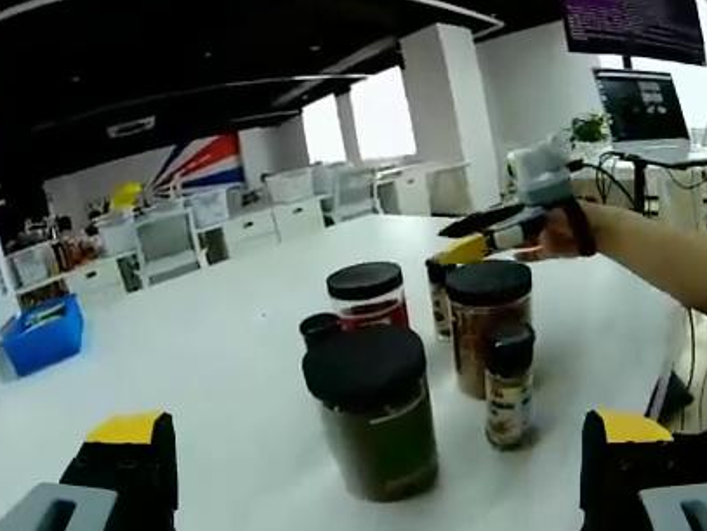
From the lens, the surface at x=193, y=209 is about 231 centimetres away.
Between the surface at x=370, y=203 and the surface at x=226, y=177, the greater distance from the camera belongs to the surface at x=226, y=177.
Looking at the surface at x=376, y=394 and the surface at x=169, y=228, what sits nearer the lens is the surface at x=376, y=394.
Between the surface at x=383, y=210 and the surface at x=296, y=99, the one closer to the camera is the surface at x=383, y=210.
